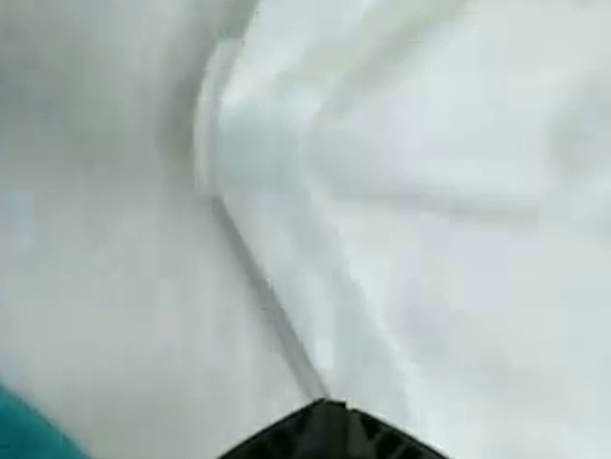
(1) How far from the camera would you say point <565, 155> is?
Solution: 16.3 centimetres
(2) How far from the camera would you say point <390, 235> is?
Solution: 17.0 centimetres
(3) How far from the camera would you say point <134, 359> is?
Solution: 18.3 centimetres
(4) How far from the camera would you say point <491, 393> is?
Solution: 18.2 centimetres
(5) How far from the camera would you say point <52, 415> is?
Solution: 18.9 centimetres
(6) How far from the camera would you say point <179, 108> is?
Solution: 16.4 centimetres
